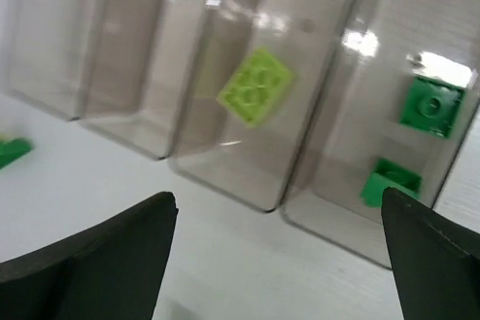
If the image were flipped only top to bottom, which side of the small green brick near 432,101 would the green lego near 256,88 be on, right or left?
[a] right
[b] left
b
If the column index for the small green brick near 432,101 were accidentally copied from the green lego near 256,88, would it be too large or too small, with columns numbered left to right?
[a] too small
[b] too large
a
